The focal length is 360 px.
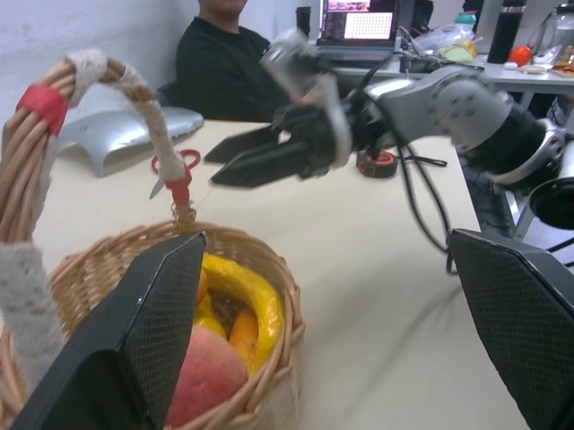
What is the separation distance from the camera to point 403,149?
1.053 feet

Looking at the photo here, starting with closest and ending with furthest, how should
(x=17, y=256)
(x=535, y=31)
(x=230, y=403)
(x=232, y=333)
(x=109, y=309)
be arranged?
(x=109, y=309), (x=17, y=256), (x=230, y=403), (x=232, y=333), (x=535, y=31)

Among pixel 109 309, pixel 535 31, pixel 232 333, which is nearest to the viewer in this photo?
pixel 109 309

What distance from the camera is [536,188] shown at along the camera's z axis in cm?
31.9

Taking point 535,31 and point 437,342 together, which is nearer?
point 437,342

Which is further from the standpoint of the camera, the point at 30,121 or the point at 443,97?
the point at 443,97

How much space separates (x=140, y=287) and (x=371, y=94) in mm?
286

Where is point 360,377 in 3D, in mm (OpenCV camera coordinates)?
(66, 136, 298)

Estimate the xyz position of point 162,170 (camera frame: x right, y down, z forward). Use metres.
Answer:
(-0.093, -0.036, 0.272)

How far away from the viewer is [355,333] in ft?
1.103

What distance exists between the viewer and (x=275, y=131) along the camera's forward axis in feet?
1.033

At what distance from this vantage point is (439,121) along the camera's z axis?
31.2 centimetres

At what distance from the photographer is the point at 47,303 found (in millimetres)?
122

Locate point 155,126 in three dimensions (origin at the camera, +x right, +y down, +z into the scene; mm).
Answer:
(-89, -63, 245)

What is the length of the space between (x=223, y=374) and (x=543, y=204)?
311 millimetres

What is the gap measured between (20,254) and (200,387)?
0.106 meters

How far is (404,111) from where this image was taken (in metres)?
0.302

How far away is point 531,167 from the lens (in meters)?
0.311

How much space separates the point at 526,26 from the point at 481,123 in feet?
5.221

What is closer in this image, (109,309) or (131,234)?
(109,309)

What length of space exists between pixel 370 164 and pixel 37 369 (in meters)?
0.549

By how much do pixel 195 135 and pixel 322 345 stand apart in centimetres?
62.5

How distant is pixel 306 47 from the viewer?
0.282 meters
